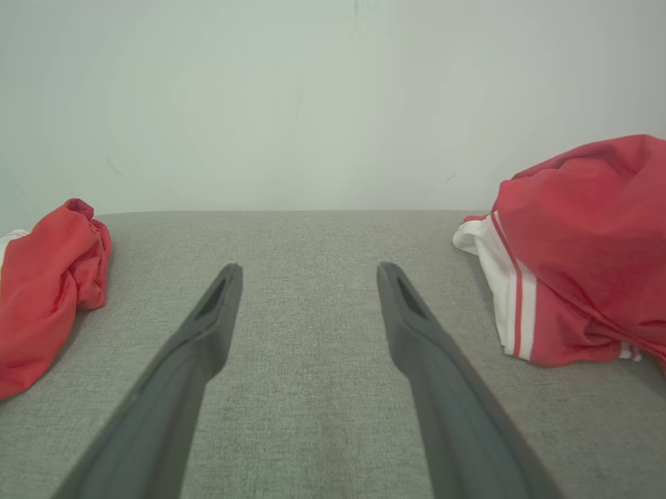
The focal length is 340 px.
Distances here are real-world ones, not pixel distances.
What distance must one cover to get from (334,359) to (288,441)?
0.062m

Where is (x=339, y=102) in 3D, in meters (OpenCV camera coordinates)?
(0.010, -0.241, 0.557)

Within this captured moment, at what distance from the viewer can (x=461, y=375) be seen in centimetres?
6.8

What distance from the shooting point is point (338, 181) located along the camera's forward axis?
0.615 metres

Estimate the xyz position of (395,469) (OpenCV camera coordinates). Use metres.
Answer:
(0.033, 0.114, 0.168)

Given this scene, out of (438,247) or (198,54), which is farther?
(198,54)

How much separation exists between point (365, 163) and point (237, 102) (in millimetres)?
238

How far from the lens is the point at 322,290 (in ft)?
0.933

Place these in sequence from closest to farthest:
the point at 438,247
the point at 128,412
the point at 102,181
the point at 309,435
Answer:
1. the point at 128,412
2. the point at 309,435
3. the point at 438,247
4. the point at 102,181

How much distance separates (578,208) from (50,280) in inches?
15.05

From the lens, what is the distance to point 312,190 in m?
0.618

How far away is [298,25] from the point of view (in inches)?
19.88

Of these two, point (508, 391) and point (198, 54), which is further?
point (198, 54)

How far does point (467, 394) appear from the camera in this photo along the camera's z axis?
0.211ft

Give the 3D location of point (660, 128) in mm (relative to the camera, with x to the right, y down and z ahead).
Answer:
(582, -216, 617)

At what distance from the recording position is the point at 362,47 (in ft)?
1.723

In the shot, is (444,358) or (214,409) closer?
(444,358)

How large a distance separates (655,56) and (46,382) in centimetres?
89.9

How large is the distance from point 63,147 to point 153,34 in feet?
0.834

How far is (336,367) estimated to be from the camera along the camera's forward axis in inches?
8.54

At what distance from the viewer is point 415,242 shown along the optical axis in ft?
1.198

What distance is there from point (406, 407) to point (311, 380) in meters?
0.060

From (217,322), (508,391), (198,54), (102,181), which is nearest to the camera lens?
(217,322)
